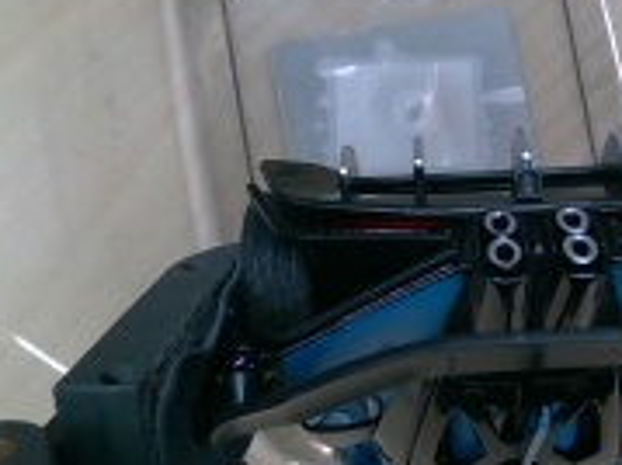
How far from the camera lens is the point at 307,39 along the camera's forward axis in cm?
22.4

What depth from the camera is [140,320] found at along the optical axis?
83 millimetres

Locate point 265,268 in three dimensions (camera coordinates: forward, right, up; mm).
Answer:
(92, -5, -4)

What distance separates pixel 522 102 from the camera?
215mm

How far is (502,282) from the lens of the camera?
0.078m

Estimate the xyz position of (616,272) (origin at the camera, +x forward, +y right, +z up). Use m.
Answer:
(0.078, 0.033, -0.004)

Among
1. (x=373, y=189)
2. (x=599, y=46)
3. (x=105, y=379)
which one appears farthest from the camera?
(x=599, y=46)

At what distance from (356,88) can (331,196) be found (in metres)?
0.134

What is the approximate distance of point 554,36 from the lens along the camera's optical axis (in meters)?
0.217

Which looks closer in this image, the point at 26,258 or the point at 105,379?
the point at 105,379

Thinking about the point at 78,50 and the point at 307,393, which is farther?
the point at 78,50

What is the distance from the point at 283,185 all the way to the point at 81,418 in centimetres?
3.7

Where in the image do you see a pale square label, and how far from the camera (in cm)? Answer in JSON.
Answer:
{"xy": [401, 102], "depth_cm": 21.9}

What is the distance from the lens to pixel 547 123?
21.5cm

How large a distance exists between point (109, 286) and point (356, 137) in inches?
3.22

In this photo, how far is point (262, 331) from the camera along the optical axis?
0.090 metres

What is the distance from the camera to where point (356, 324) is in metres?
0.084
